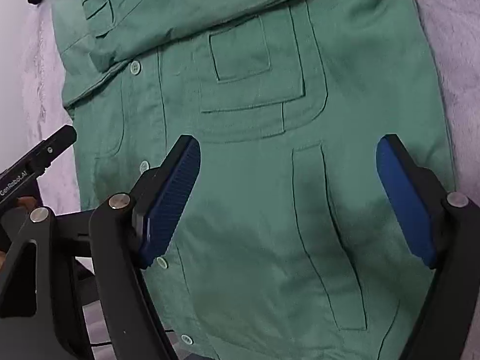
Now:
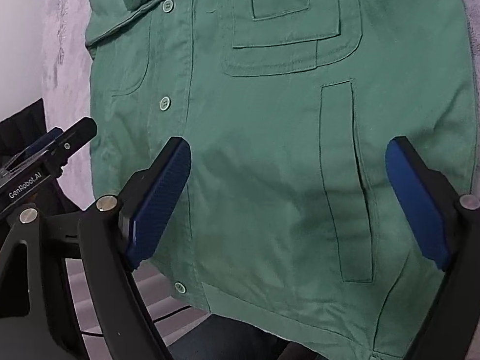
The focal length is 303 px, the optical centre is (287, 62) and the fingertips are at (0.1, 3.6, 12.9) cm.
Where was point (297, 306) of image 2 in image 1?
[299, 353]
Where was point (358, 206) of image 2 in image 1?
[342, 265]
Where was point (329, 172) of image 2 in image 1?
[308, 236]
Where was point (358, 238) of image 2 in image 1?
[348, 292]
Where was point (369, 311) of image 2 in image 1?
[368, 354]
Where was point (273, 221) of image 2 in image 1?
[262, 281]
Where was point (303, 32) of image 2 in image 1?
[267, 94]
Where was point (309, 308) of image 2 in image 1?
[311, 355]
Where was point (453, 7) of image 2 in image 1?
[421, 59]
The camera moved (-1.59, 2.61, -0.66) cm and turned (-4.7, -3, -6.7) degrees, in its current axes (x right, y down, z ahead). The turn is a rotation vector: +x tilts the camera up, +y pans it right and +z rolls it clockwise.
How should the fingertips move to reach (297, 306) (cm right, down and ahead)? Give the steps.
Match in image 1: (299, 353)
Lens distortion: too large to triangulate
Depth by eye ≈ 17.9 cm
Right of the camera ≈ 0.8 cm
Down from the camera ≈ 19.0 cm
From the fingertips = (right, down, depth) - fingertips = (0.8, 19.0, 17.9) - (0.1, 3.6, 12.9) = (0.7, 15.4, 5.0) cm
Between the fingers? no
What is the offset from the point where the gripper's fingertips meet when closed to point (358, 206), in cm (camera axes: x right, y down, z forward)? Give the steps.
Match in image 1: (342, 265)
Lens distortion: too large to triangulate
Depth by eye ≈ 17.2 cm
Right of the camera ≈ 4.4 cm
Down from the camera ≈ 9.1 cm
From the fingertips = (right, down, depth) - fingertips = (4.4, 9.1, 17.2) - (0.1, 3.6, 12.9) = (4.3, 5.5, 4.3) cm
Between the fingers? no
